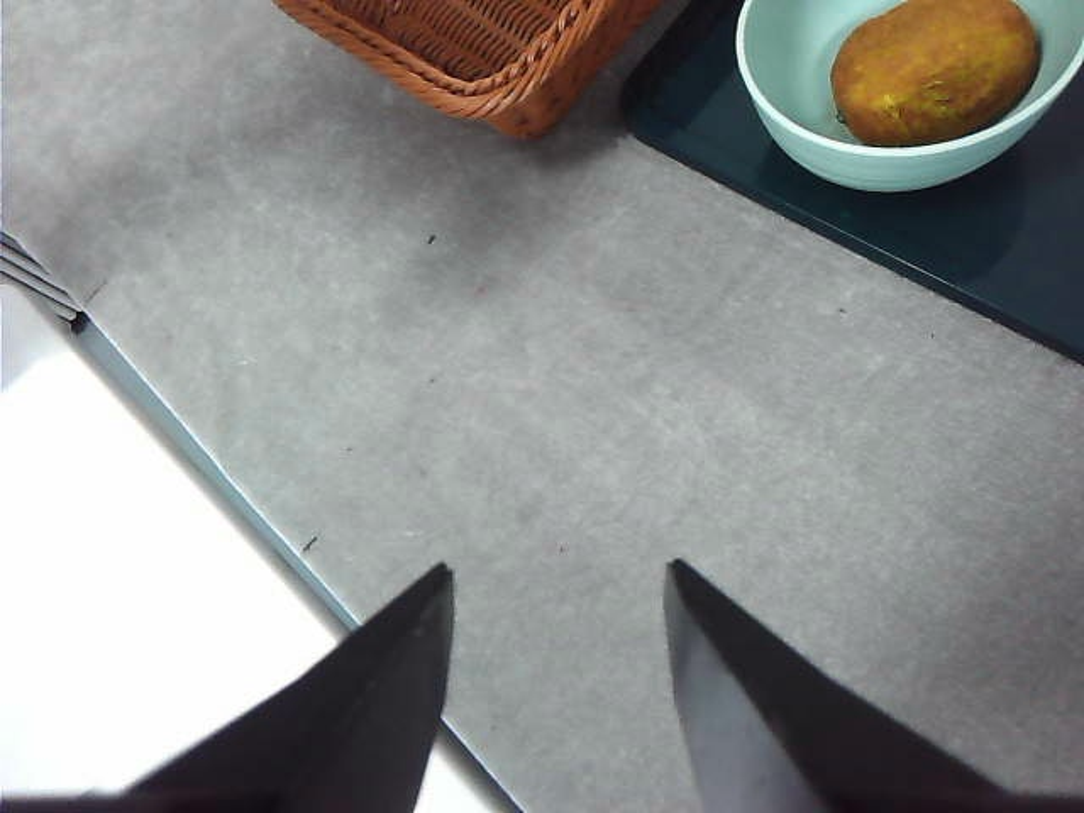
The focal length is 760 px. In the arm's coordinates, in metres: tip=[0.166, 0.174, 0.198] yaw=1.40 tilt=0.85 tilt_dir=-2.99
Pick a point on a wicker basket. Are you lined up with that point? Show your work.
Wicker basket: pixel (490, 53)
Spot straight below the gripper: (719, 679)
Gap right in the image ≈ -0.090 m
Gap up in the image ≈ 0.312 m
Image right, in the arm's axes = (cos(yaw), sin(yaw)) = (cos(1.40), sin(1.40)) = (0.170, 0.985)
Image up, in the arm's axes = (-sin(yaw), cos(yaw)) = (-0.985, 0.170)
Move = gap right × image right + gap up × image up = -0.090 × (0.170, 0.985) + 0.312 × (-0.985, 0.170) = (-0.323, -0.036) m
Target = tip + move = (0.166, 0.174) + (-0.323, -0.036) = (-0.157, 0.138) m
Length of the move = √((-0.323)² + (-0.036)²) = 0.325 m
Lined up (within 0.02 m)? 0.325 ≥ 0.02, so no
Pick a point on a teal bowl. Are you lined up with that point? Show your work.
Teal bowl: pixel (846, 161)
Spot straight below the gripper: (719, 679)
Gap right in the image ≈ 0.067 m
Gap up in the image ≈ 0.170 m
Image right, in the arm's axes = (cos(yaw), sin(yaw)) = (cos(1.40), sin(1.40)) = (0.170, 0.985)
Image up, in the arm's axes = (-sin(yaw), cos(yaw)) = (-0.985, 0.170)
Move = gap right × image right + gap up × image up = 0.067 × (0.170, 0.985) + 0.170 × (-0.985, 0.170) = (-0.156, 0.095) m
Target = tip + move = (0.166, 0.174) + (-0.156, 0.095) = (0.010, 0.269) m
Length of the move = √((-0.156)² + 0.095²) = 0.183 m
Lined up (within 0.02 m)? 0.183 ≥ 0.02, so no
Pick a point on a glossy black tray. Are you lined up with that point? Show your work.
Glossy black tray: pixel (1017, 254)
Spot straight below the gripper: (719, 679)
Gap right in the image ≈ 0.125 m
Gap up in the image ≈ 0.149 m
Image right, in the arm's axes = (cos(yaw), sin(yaw)) = (cos(1.40), sin(1.40)) = (0.170, 0.985)
Image up, in the arm's axes = (-sin(yaw), cos(yaw)) = (-0.985, 0.170)
Move = gap right × image right + gap up × image up = 0.125 × (0.170, 0.985) + 0.149 × (-0.985, 0.170) = (-0.126, 0.148) m
Target = tip + move = (0.166, 0.174) + (-0.126, 0.148) = (0.040, 0.322) m
Length of the move = √((-0.126)² + 0.148²) = 0.194 m
Lined up (within 0.02 m)? 0.194 ≥ 0.02, so no
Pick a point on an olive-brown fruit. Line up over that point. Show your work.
Olive-brown fruit: pixel (935, 70)
Spot straight below the gripper: (719, 679)
Gap right in the image ≈ 0.102 m
Gap up in the image ≈ 0.203 m
Image right, in the arm's axes = (cos(yaw), sin(yaw)) = (cos(1.40), sin(1.40)) = (0.170, 0.985)
Image up, in the arm's axes = (-sin(yaw), cos(yaw)) = (-0.985, 0.170)
Move = gap right × image right + gap up × image up = 0.102 × (0.170, 0.985) + 0.203 × (-0.985, 0.170) = (-0.183, 0.135) m
Target = tip + move = (0.166, 0.174) + (-0.183, 0.135) = (-0.017, 0.309) m
Length of the move = √((-0.183)² + 0.135²) = 0.227 m
Already lined up (within 0.02 m)? 0.227 ≥ 0.02, so no
